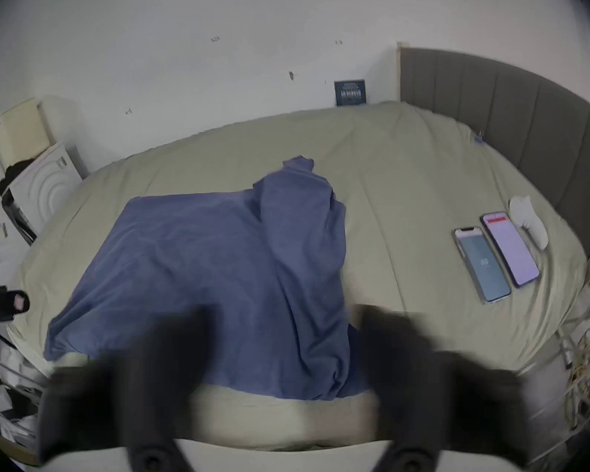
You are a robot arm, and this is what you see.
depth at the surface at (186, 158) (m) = 0.682
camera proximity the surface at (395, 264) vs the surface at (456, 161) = surface at (395, 264)
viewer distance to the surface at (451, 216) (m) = 0.329
